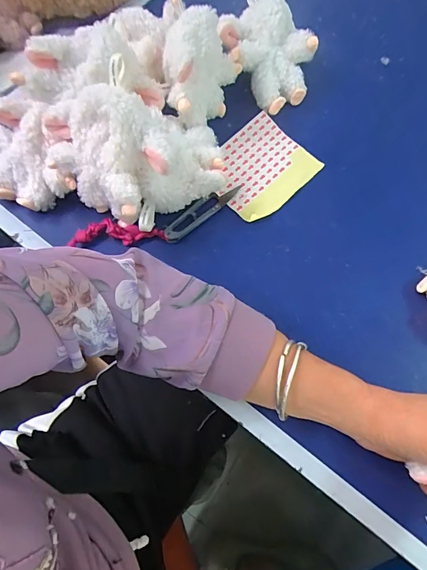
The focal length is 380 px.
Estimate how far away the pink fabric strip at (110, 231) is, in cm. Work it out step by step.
Opposite edges: (70, 239), (166, 239)
Real size ≈ 10.2 cm
Size in the image = 166 - 70 = 96 px
Distance from the camera = focal length * real size / size in the image = 380 * 10.2 / 96 = 40.4 cm
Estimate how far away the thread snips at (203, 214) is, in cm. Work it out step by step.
Opposite edges: (166, 240), (240, 185)
Real size ≈ 10.3 cm
Size in the image = sqrt((240 - 166)^2 + (240 - 185)^2) = 92 px
Distance from the camera = focal length * real size / size in the image = 380 * 10.3 / 92 = 42.5 cm
